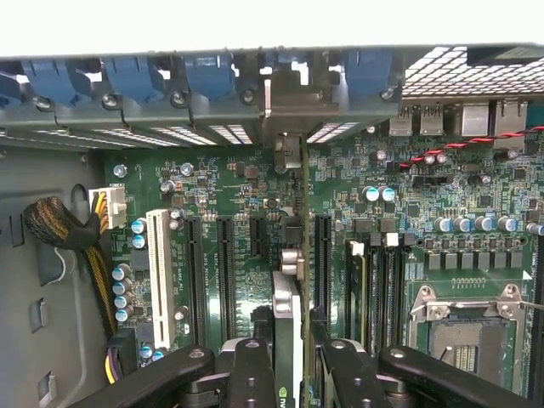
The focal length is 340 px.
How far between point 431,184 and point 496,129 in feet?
0.144

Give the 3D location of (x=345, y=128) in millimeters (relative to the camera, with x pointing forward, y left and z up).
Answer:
(132, -29, 31)

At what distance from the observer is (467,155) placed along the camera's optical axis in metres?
0.207

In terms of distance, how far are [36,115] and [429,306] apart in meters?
0.225

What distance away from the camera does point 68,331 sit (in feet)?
0.589

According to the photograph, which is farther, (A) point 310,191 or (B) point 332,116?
(A) point 310,191

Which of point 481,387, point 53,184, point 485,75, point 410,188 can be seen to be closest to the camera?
point 481,387

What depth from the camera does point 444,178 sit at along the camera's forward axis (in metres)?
0.196

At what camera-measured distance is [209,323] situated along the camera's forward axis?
217mm

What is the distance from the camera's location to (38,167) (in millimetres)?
159

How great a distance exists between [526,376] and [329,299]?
14.5 cm

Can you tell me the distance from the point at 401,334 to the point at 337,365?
0.480 feet

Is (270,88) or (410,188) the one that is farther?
(410,188)

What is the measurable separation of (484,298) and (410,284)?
0.162ft

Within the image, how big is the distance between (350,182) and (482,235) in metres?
0.092

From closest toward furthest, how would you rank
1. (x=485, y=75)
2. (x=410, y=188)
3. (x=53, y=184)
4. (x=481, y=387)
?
(x=481, y=387)
(x=485, y=75)
(x=53, y=184)
(x=410, y=188)

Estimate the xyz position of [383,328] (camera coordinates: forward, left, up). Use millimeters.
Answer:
(216, -73, -78)

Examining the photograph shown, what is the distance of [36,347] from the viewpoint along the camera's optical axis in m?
0.157

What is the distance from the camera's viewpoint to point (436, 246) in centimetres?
21.2

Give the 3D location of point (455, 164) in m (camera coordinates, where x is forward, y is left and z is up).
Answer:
(0.207, -0.115, 0.027)

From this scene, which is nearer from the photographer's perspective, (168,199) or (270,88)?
(270,88)

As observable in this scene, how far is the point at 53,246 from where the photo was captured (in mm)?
149

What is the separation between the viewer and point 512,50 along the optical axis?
6.8cm
